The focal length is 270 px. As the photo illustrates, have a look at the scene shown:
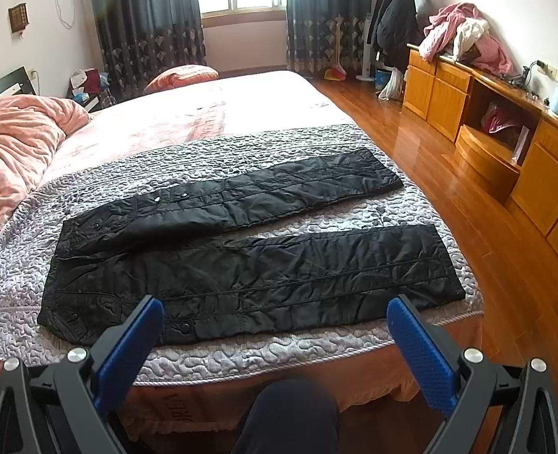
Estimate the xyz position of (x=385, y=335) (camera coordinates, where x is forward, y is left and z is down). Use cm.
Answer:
(39.5, -17.4, 17.6)

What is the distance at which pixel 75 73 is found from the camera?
1.843 metres

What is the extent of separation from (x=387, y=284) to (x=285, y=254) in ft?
0.628

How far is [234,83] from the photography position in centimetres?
147.0

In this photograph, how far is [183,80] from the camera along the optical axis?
1.714 m

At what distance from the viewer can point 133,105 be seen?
136.7 centimetres

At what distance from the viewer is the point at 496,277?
95.9 centimetres

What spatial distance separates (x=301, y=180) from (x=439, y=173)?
53.48 inches

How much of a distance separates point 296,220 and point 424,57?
79.51 inches

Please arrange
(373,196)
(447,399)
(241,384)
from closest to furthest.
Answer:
(447,399)
(241,384)
(373,196)

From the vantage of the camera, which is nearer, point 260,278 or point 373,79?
point 260,278

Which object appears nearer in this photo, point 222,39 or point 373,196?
point 373,196

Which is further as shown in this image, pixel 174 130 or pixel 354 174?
pixel 174 130

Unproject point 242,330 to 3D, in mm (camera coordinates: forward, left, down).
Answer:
(399, 56, 160)

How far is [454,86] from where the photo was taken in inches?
59.21

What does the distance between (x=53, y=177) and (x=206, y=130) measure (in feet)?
2.309

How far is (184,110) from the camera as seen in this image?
1186 millimetres

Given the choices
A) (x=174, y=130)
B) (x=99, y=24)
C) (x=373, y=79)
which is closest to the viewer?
(x=174, y=130)

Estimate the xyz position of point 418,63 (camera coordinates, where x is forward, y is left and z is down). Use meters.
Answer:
(1.789, -1.190, -1.371)

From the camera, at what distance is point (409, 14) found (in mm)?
1720

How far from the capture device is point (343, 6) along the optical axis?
2516 mm

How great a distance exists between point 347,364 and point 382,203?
1.215 ft

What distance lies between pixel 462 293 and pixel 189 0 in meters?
3.416
